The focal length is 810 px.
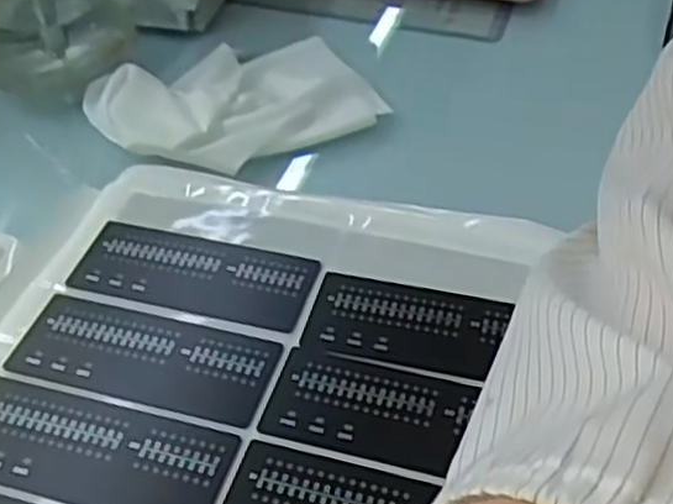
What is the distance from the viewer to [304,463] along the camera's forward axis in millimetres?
265

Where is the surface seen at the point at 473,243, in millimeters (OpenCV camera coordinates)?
(55, -3, 322)

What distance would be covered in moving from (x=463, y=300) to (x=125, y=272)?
0.13 m

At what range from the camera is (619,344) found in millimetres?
213

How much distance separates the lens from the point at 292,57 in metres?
0.47

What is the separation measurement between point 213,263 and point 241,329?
0.04m

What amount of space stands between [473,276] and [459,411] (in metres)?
0.06

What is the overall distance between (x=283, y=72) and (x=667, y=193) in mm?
257

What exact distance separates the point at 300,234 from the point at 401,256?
43 millimetres

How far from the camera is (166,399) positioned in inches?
11.23

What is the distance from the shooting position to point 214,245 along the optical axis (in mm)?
334

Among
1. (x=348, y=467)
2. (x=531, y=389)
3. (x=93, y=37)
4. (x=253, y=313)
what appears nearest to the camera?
(x=531, y=389)

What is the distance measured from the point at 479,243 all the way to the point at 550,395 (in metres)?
0.11

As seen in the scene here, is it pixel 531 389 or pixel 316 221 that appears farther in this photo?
pixel 316 221

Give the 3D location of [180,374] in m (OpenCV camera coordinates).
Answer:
(-0.055, 0.043, 0.292)

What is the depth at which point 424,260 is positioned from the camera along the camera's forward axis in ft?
1.04

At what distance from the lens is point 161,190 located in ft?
1.18

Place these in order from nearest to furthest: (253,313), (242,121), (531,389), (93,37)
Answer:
(531,389) → (253,313) → (242,121) → (93,37)

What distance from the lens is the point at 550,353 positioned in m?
0.23

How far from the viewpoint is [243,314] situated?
30.9 centimetres

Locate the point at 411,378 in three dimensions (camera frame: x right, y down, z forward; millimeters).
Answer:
(26, 44, 283)

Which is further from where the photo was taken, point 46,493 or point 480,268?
point 480,268

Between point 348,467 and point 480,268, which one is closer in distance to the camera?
point 348,467
